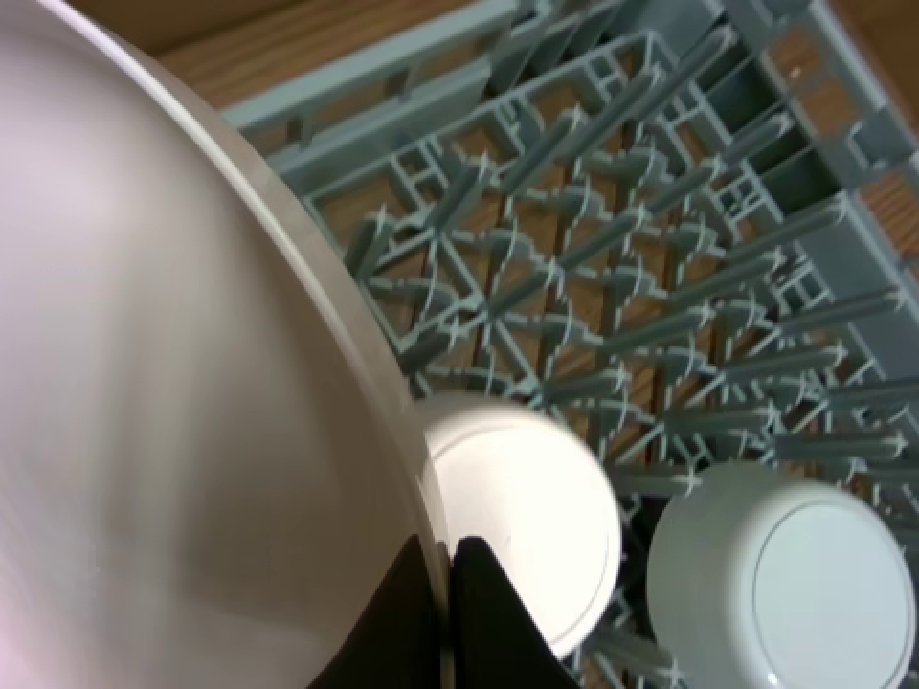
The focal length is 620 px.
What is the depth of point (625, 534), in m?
0.318
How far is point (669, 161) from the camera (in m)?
0.391
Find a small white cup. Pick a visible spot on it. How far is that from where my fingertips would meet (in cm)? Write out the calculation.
Where the fingertips would meet: at (443, 569), depth ≈ 9.5 cm
Small white cup: at (780, 590), depth ≈ 25.5 cm
Forward = object depth − fingertip depth = 25.5 − 9.5 = 16.0 cm
Right of the fingertips ≈ 13.9 cm
Down from the fingertips ≈ 6.8 cm
Straight-line distance = √(forward² + right² + down²) = √(16.0² + 13.9² + 6.8²) = 22.3 cm
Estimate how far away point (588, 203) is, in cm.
35.6
